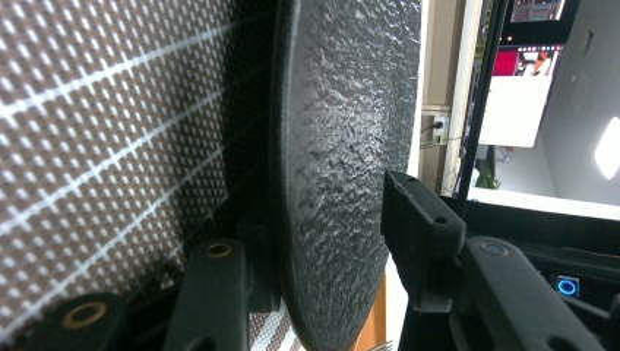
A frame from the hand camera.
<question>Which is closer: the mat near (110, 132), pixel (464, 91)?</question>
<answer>The mat near (110, 132).</answer>
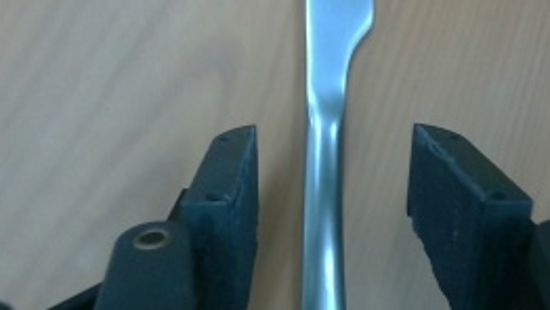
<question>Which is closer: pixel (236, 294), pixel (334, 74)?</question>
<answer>Pixel (236, 294).</answer>
